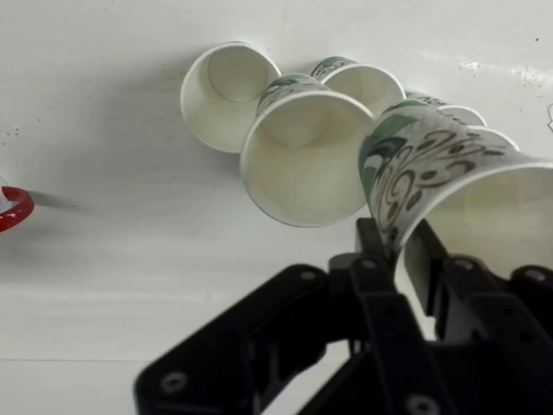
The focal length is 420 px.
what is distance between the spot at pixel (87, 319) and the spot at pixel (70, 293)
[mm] 48 mm
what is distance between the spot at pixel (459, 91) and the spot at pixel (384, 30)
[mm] 114 mm
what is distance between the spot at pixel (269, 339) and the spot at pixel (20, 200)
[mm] 438 mm
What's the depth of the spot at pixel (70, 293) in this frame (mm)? 563 mm
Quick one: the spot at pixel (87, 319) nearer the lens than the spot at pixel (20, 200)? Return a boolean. false
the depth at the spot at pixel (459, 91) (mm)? 463 mm
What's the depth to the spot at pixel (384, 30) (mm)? 427 mm
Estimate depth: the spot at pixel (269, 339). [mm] 104 mm
